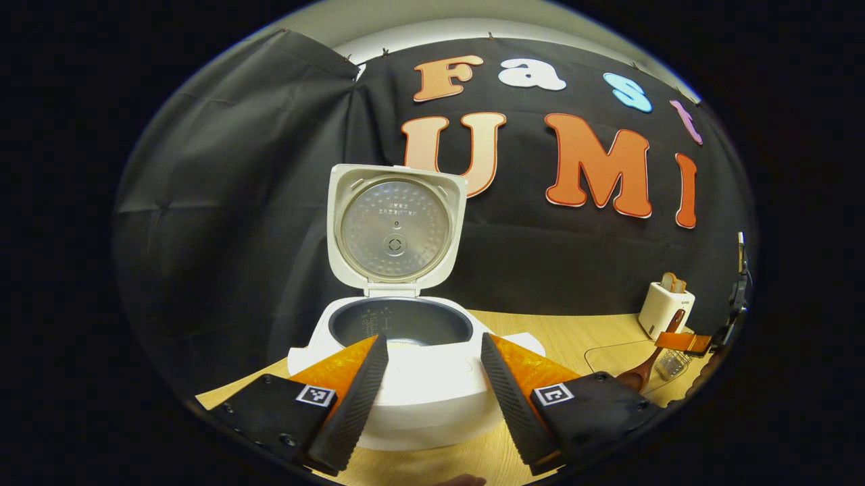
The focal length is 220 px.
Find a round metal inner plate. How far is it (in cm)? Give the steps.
Position in the image: (394, 223)
Opposite edges: (342, 245), (447, 213)
Size in pixels = √((447 − 342)² + (245 − 213)²) = 110 px
Actual size ≈ 19.5 cm
Depth = focal length × actual size ÷ size in pixels = 220 × 19.5 ÷ 110 = 39.0 cm
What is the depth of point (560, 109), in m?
0.423
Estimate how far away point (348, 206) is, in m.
0.331
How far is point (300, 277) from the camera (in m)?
0.593
